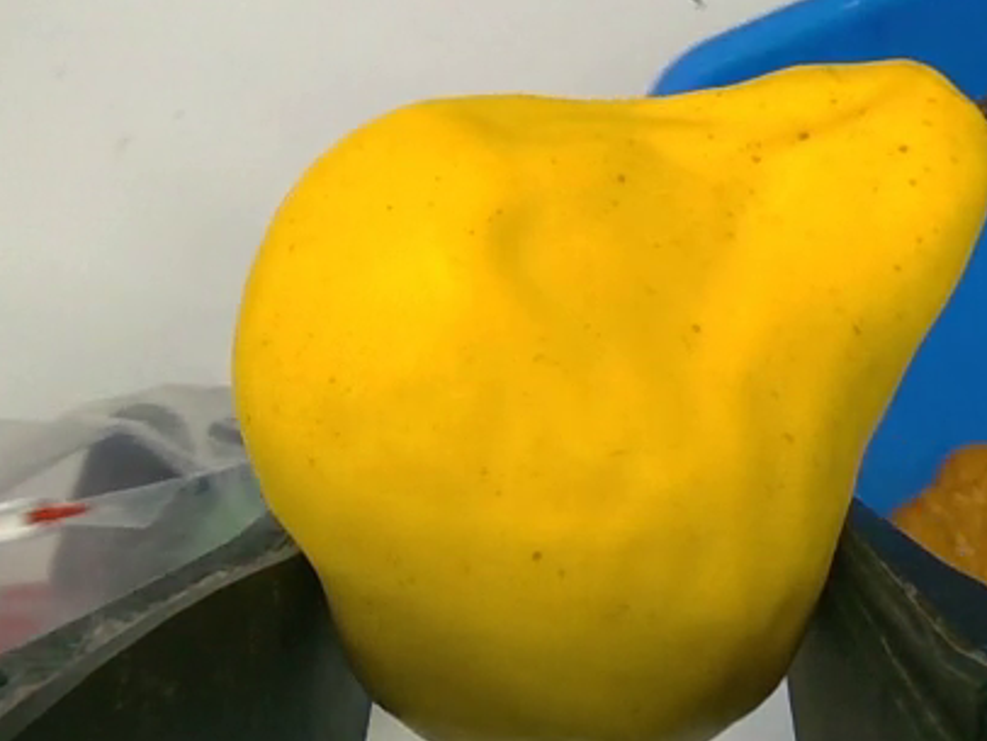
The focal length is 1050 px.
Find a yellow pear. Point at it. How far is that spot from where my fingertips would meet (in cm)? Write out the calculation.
Where the fingertips would meet: at (584, 486), depth ≈ 14.9 cm
Yellow pear: at (599, 295), depth ≈ 9.4 cm
Forward = object depth - fingertip depth = 9.4 - 14.9 = -5.5 cm
Right of the fingertips ≈ 0.2 cm
Down from the fingertips ≈ -2.4 cm
Straight-line distance = √(forward² + right² + down²) = √((-5.5)² + 0.2² + (-2.4)²) = 6.0 cm
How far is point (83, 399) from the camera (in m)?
0.522
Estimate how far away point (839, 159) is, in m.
0.106
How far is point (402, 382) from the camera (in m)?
0.089
